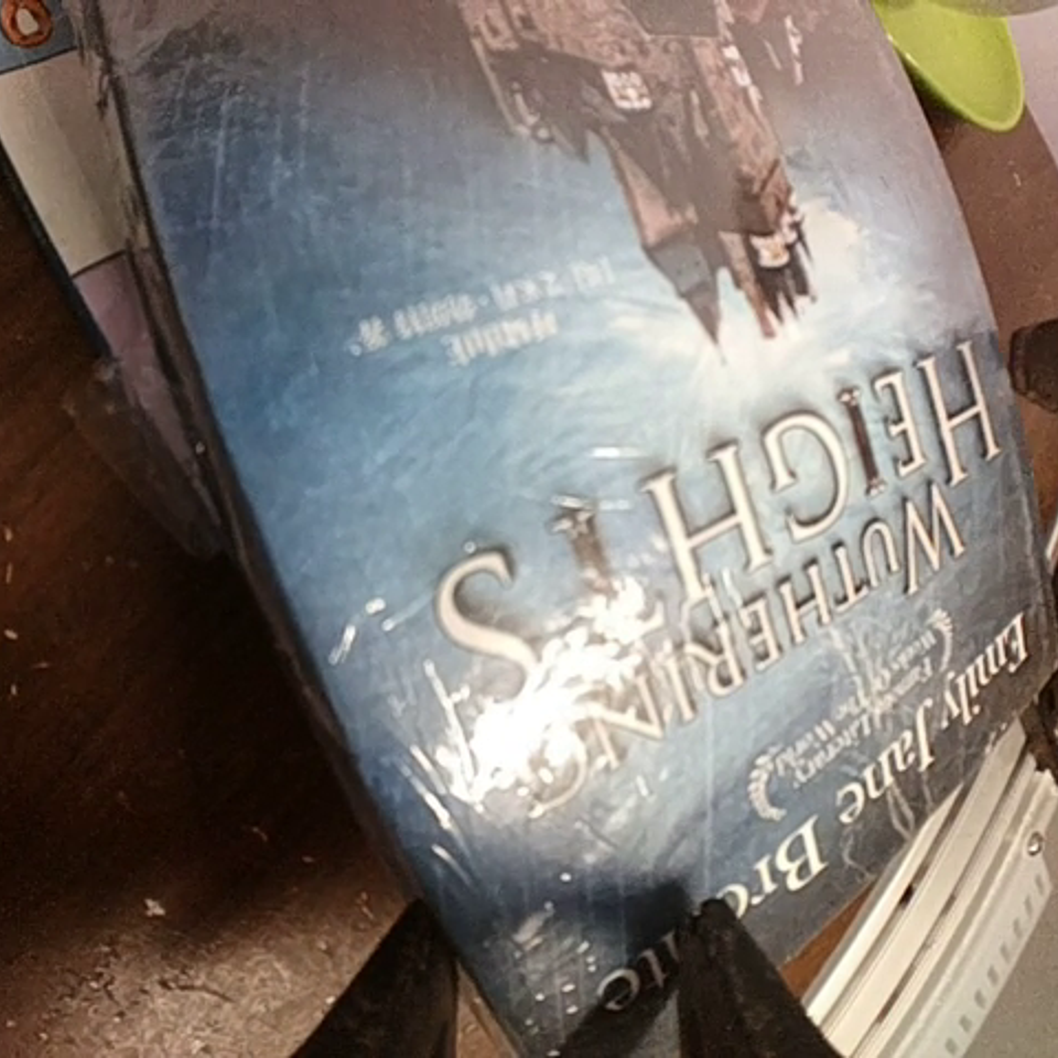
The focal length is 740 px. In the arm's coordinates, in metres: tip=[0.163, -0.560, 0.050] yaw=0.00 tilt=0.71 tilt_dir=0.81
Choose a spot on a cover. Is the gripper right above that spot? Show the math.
Cover: pixel (587, 441)
Going straight down, the gripper lands at: (566, 936)
Gap right in the image ≈ -0.004 m
Gap up in the image ≈ 0.065 m
Image right, in the arm's axes = (cos(yaw), sin(yaw)) = (cos(0.00), sin(0.00)) = (1.000, 0.000)
Image up, in the arm's axes = (-sin(yaw), cos(yaw)) = (0.000, 1.000)
Move = gap right * image right + gap up * image up = -0.004 * (1.000, 0.000) + 0.065 * (0.000, 1.000) = (-0.004, 0.065) m
New position = tip + move = (0.163, -0.560) + (-0.004, 0.065) = (0.159, -0.495) m
Length of the move = sqrt((-0.004)^2 + 0.065^2) = 0.065 m
Lined up (within 0.02 m)? 0.065 >= 0.02, so no
